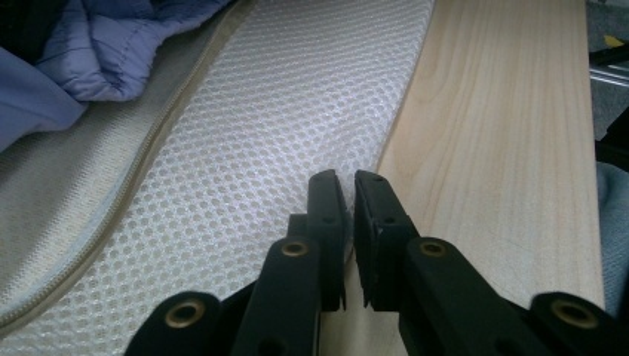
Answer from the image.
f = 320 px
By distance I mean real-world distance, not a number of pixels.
The vector from point [157, 193] to point [396, 125] has a length of 0.100m.
Measured from the camera, point [195, 36] is 0.154m away.
The vector from point [309, 135] to point [468, 73] has a length of 0.084m.
